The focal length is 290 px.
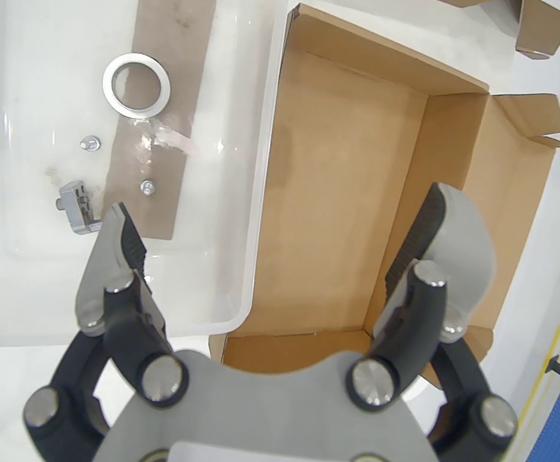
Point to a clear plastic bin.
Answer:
[256, 220]

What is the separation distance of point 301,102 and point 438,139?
160 mm

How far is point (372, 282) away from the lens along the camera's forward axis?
0.385 meters

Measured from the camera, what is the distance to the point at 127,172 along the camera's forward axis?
0.235 meters

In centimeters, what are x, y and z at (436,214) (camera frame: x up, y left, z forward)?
(0.6, -5.1, 9.5)

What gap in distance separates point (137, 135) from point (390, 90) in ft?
0.848

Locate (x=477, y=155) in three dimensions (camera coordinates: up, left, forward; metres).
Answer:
(0.077, -0.203, 0.290)

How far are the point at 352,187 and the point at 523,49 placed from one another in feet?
1.046

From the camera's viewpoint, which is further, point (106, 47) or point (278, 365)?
point (278, 365)

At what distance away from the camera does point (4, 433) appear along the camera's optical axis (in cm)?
27.7

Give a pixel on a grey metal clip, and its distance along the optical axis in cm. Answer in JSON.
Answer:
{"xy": [76, 204], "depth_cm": 20.9}

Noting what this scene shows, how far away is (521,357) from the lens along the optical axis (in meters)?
2.396

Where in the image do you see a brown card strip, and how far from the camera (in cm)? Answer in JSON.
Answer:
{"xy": [164, 122], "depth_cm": 23.1}

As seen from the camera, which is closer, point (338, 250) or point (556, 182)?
point (338, 250)

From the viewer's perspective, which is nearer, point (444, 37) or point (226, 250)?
point (226, 250)

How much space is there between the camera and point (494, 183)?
34.7 centimetres

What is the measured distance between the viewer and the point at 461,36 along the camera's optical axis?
1.024 feet

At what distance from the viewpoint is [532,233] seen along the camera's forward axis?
6.149 feet

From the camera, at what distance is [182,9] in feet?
0.666

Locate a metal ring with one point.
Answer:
(136, 84)

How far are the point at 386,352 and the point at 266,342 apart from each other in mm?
281
